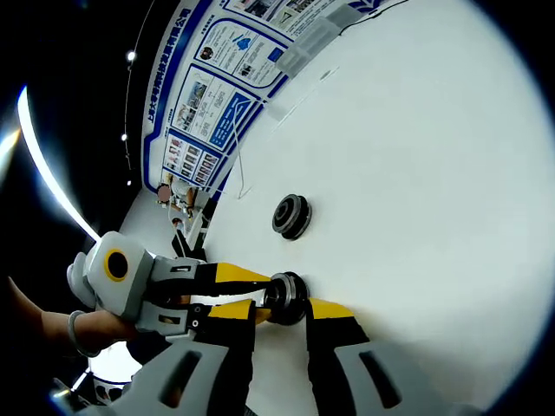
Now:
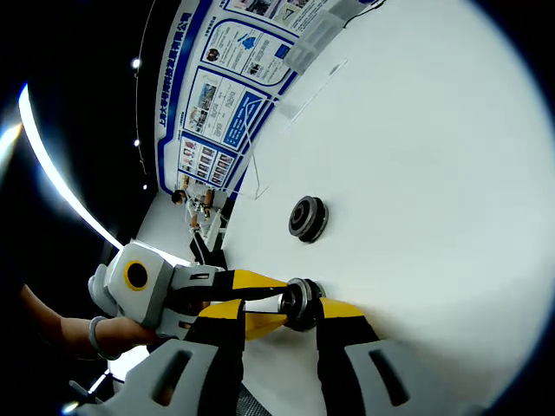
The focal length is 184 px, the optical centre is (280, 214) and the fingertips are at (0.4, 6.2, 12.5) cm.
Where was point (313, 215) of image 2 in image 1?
[297, 212]
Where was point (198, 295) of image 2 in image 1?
[178, 288]
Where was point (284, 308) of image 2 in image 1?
[268, 303]
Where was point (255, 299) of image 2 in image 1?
[238, 293]
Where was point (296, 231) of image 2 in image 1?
[279, 228]
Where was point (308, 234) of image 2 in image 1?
[291, 231]
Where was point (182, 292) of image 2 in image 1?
[163, 284]
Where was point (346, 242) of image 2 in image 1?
[329, 238]
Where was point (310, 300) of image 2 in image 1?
[294, 296]
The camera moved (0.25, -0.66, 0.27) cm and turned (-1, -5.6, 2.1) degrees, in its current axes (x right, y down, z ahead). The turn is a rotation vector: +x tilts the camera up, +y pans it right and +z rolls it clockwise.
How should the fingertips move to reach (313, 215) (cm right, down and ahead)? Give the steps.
Same point in image 1: (297, 212)
Lens distortion: small
Corrected for the turn = (297, 212) rotated by (1, 5.6, -2.1) degrees = (315, 208)
Parallax in y = 208 - 215 = -7 px, too small to triangulate
Estimated depth ~ 16.0 cm
Right of the camera = (x - centre x) * depth / focal length = (313 - 280) * 16.0 / 184 = 2.9 cm
Down from the camera = (y - centre y) * depth / focal length = (215 - 214) * 16.0 / 184 = 0.1 cm
Offset = (right, down, depth) - fingertips = (2.9, 0.1, 16.0) - (0.4, 6.2, 12.5) = (2.5, -6.1, 3.5) cm
Between the fingers? no
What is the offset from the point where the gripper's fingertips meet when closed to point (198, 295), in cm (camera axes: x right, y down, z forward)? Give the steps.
Same point in image 1: (178, 288)
Lens distortion: too large to triangulate
Estimated depth ~ 15.5 cm
Right of the camera ~ -8.1 cm
Down from the camera ~ 7.9 cm
Offset = (right, down, depth) - fingertips = (-8.1, 7.9, 15.5) - (0.4, 6.2, 12.5) = (-8.5, 1.7, 3.0) cm
Between the fingers? no
